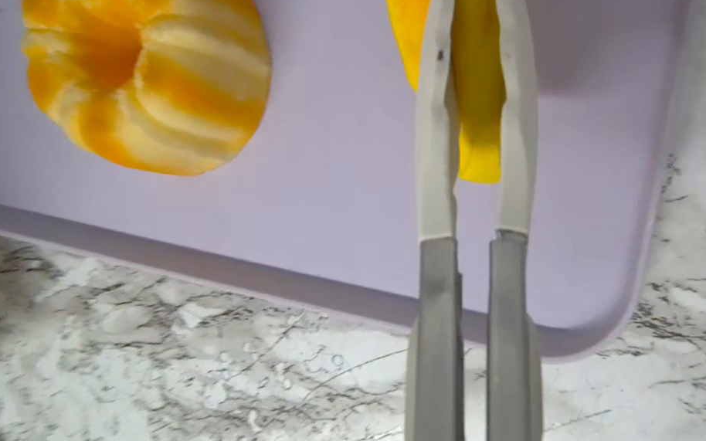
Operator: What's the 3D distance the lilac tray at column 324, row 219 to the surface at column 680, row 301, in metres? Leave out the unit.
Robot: 0.155
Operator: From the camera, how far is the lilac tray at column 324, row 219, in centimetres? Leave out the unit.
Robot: 24.3
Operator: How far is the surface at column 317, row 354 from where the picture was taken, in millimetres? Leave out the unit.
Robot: 249
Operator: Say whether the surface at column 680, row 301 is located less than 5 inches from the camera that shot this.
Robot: no
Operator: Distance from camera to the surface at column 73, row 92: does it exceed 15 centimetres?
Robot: yes
